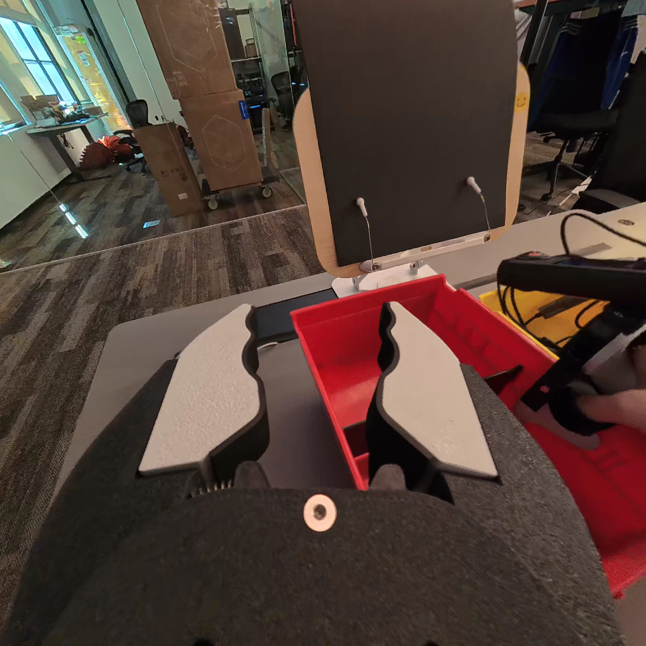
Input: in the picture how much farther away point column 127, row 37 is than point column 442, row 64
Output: 13.3 ft
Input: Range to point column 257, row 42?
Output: 15.5 ft
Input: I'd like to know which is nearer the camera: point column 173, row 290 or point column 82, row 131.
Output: Point column 173, row 290
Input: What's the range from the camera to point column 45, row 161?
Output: 12.9 ft
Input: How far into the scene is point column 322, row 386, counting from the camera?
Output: 0.8 ft
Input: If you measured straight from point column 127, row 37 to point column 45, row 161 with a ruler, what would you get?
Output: 8.2 ft
